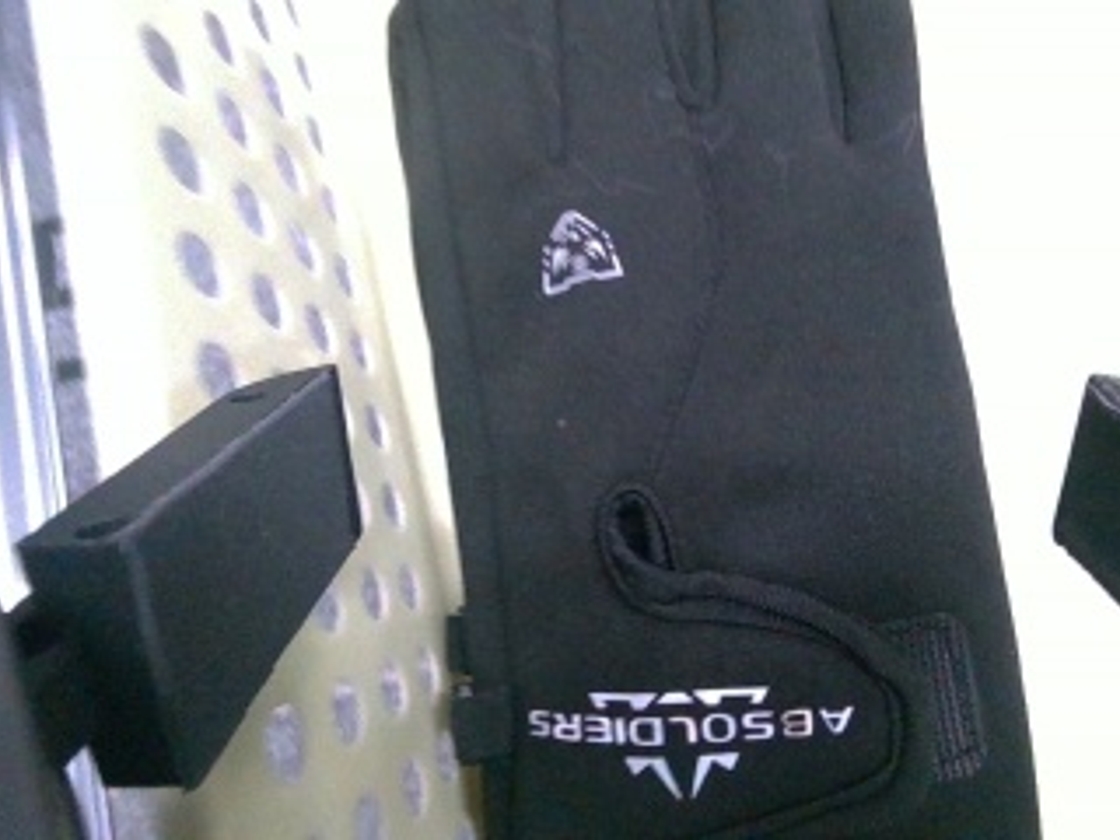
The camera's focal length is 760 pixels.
If this photo were rotated 90 degrees counterclockwise, would the black glove end up nearer the top or bottom?
Options: top | bottom
top
After the wrist spins the camera 360 degrees about its viewing axis, where does the black glove appear, left or right?
Options: left | right
right
